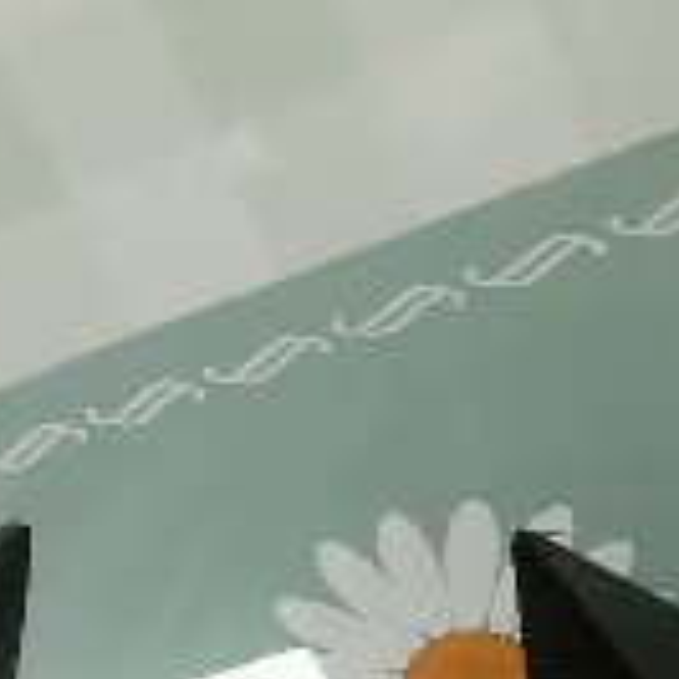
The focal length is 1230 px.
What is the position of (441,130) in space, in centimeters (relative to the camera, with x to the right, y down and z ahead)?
(2.3, -4.7, 28.1)

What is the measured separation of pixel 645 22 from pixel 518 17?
0.027 m

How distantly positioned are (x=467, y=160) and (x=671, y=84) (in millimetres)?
47

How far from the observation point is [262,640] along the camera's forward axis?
338 millimetres

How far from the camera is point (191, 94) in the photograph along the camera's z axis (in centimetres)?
28.1

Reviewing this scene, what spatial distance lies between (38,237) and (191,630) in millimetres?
118

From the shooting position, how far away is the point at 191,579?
0.331m

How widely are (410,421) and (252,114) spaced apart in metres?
0.086

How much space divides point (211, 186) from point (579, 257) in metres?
0.088

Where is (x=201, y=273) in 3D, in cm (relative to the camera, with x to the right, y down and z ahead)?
(-3.3, -1.6, 29.7)

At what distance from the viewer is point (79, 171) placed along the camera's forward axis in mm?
289

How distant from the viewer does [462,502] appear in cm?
31.8

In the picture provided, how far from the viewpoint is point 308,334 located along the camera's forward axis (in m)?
0.302

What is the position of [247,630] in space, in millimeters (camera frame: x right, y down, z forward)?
(-25, 81, 337)

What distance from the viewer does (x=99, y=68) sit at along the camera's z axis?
11.03 inches

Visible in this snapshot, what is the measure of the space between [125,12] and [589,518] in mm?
169

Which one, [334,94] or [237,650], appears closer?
[334,94]

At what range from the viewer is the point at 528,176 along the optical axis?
28.4 centimetres

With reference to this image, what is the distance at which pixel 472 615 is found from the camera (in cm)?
33.1
